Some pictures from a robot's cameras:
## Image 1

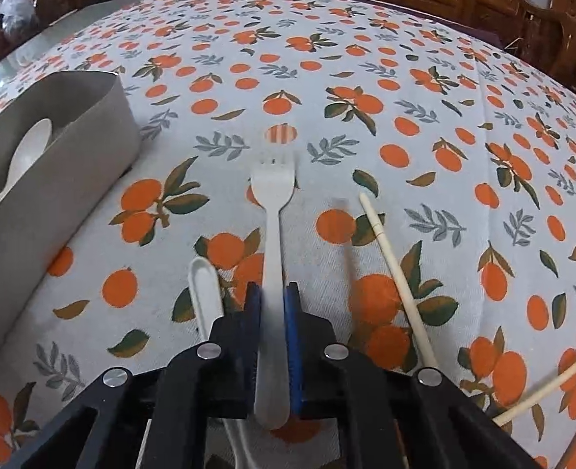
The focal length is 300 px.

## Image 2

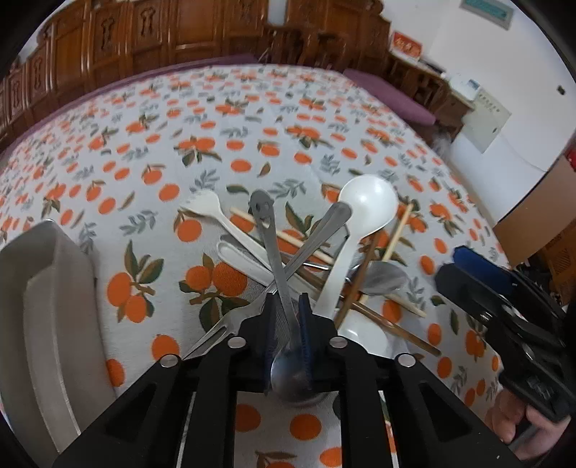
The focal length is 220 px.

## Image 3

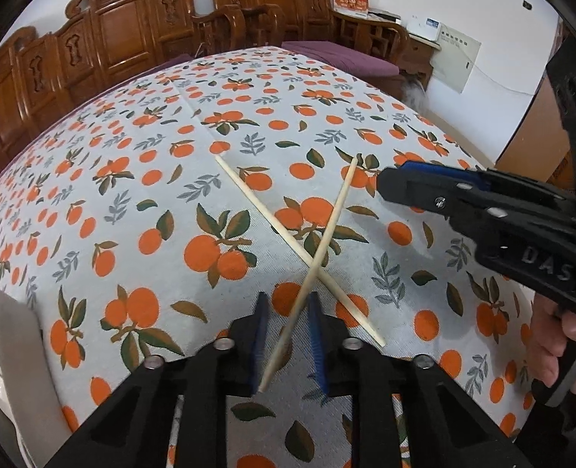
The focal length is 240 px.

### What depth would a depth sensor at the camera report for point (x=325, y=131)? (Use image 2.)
Estimated at 27.9 centimeters.

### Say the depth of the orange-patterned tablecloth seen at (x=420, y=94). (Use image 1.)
23.3 centimeters from the camera.

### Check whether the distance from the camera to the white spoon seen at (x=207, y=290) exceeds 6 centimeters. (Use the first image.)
yes

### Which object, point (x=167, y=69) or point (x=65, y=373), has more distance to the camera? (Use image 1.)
The more distant is point (x=167, y=69).

